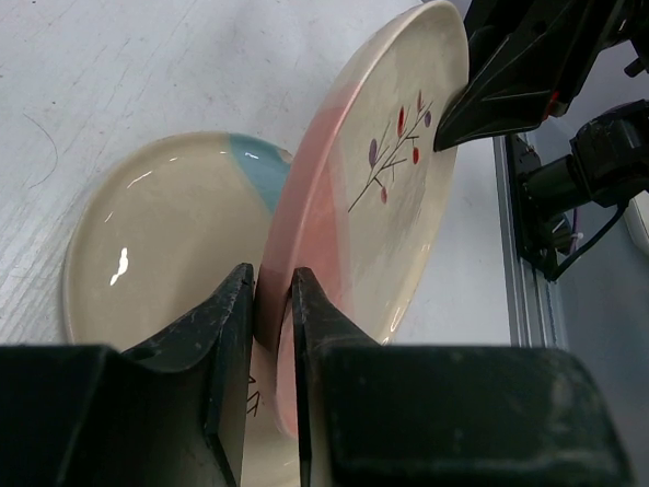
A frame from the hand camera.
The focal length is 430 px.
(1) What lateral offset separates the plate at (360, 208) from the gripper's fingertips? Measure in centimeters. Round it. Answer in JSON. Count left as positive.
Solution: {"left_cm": -4}
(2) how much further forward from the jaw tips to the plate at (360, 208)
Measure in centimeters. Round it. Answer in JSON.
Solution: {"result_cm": 5}
